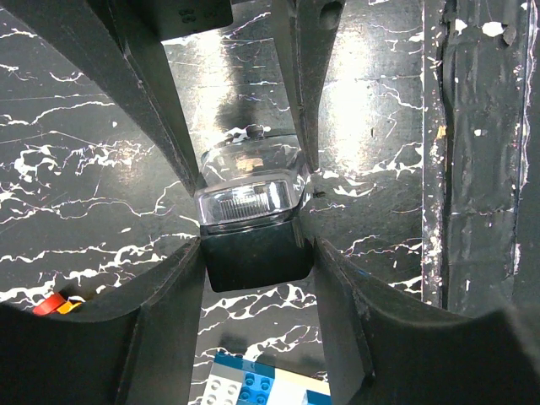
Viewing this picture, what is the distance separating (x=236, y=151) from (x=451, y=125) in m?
0.25

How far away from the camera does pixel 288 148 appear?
0.15 meters

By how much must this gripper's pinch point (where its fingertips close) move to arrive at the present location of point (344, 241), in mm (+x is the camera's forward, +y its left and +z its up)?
(174, -81, -18)

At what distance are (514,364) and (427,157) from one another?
0.31 meters

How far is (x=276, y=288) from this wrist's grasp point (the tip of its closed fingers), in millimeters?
194

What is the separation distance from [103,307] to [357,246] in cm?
28.4

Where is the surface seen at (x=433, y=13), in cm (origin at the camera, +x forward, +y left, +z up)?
(29.3, -15.2, 17.3)

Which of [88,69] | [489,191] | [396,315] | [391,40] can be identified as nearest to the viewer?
[396,315]

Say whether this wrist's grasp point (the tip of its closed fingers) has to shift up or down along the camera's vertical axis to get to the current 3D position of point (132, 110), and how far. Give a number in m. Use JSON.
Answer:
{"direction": "up", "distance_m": 0.053}

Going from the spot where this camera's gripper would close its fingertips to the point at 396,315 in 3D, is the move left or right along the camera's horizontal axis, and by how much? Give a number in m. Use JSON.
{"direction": "right", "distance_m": 0.028}

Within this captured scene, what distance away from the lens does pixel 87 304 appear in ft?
0.24

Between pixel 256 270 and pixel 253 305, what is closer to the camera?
pixel 256 270

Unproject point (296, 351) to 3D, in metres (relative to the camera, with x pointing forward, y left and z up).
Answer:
(0.342, -0.034, -0.152)

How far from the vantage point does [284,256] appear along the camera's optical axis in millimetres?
123

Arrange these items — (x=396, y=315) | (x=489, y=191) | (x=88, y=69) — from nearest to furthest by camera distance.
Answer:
(x=396, y=315)
(x=88, y=69)
(x=489, y=191)

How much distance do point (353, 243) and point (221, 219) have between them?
0.23m

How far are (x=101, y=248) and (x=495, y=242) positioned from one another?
1.285 feet

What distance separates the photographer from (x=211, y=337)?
34.2cm

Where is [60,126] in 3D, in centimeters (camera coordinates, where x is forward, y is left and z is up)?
(31.3, 19.5, 7.5)

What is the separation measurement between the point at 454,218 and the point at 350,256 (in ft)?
0.36

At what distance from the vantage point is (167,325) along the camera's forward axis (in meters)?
0.08

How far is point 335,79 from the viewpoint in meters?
0.30

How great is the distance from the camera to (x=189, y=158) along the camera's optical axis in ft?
0.51

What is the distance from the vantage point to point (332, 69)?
300mm

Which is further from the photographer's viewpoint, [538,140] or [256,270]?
[538,140]

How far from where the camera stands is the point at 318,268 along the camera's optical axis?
0.401 ft
